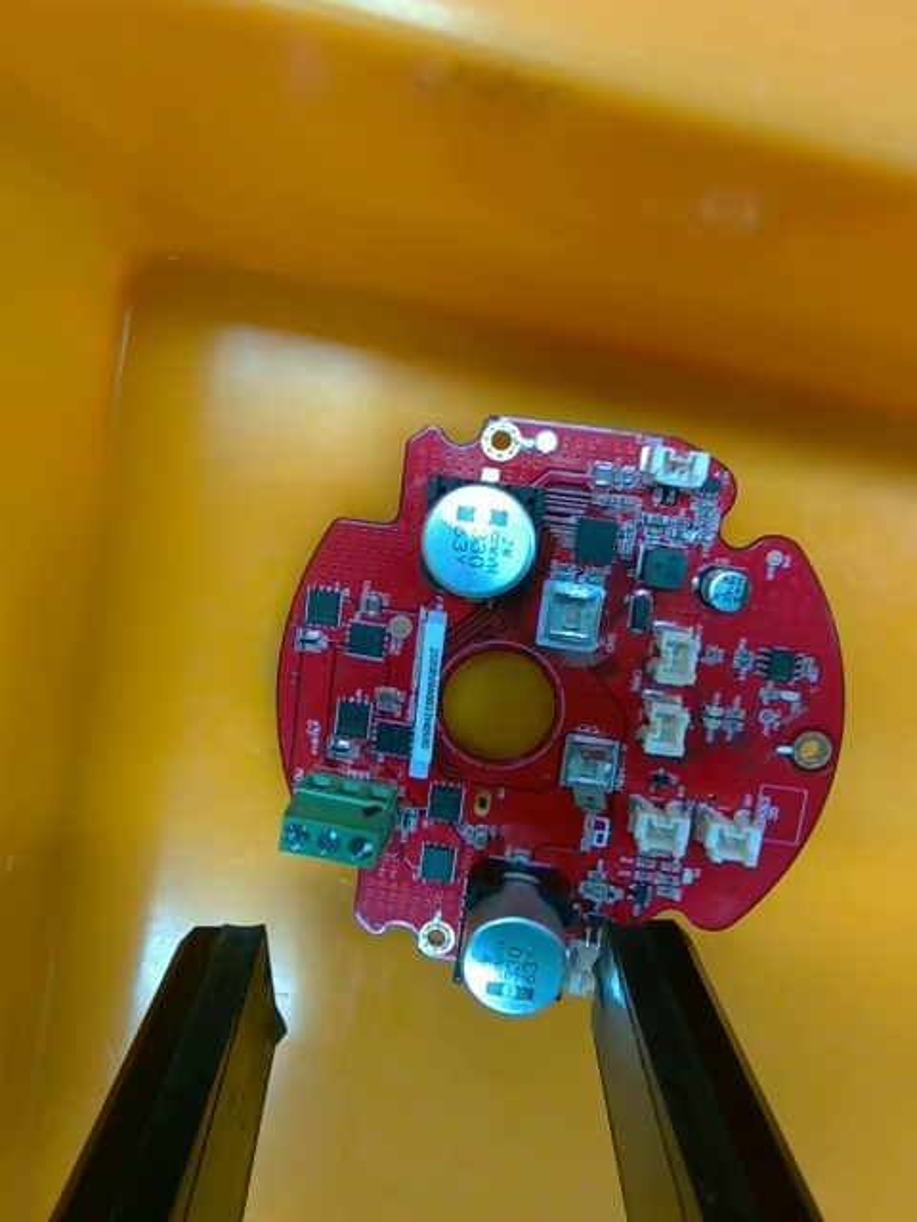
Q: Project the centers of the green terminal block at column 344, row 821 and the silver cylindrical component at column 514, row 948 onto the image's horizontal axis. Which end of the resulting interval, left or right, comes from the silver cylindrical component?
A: right
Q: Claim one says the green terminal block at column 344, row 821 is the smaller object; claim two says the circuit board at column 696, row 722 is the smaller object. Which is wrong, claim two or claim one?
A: claim two
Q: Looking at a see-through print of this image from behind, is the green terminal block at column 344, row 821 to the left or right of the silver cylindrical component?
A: right
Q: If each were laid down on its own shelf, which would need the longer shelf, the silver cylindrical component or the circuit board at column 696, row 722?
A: the circuit board
